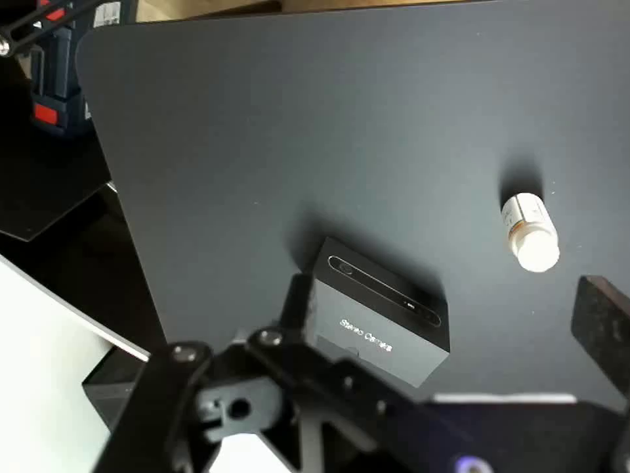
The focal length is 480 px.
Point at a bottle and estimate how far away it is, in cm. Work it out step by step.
Position in the image: (528, 226)
Edges: (508, 242), (552, 222)
Size in pixels = √((552 − 508)² + (242 − 222)²) = 48 px
Actual size ≈ 5.1 cm
Distance = focal length × actual size / size in pixels = 480 × 5.1 / 48 = 51.0 cm
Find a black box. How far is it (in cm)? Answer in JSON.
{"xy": [382, 318], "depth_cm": 59.4}
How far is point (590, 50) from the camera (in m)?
0.50
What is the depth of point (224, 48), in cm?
54.6
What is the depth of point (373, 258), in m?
0.67
